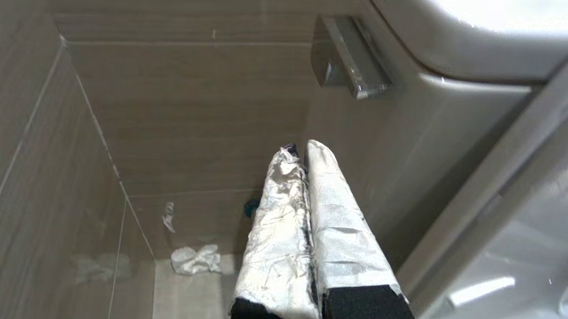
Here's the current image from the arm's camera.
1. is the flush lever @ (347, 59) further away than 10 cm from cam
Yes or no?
yes
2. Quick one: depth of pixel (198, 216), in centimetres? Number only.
68.8
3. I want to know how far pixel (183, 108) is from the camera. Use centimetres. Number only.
48.9
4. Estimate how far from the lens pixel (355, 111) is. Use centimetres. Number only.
26.1
